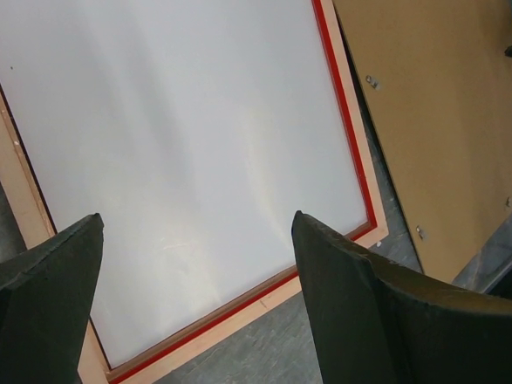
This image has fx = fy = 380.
Is the brown backing board near (424, 13) inside 30 cm of the manipulator's finger tips?
No
